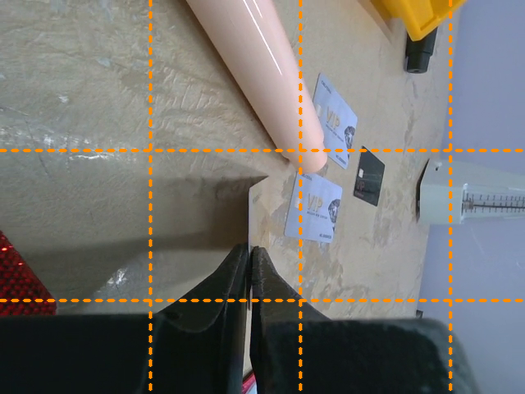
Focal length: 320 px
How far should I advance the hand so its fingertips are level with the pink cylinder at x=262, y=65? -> 2.6 in.
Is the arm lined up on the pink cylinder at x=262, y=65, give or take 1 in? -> No.
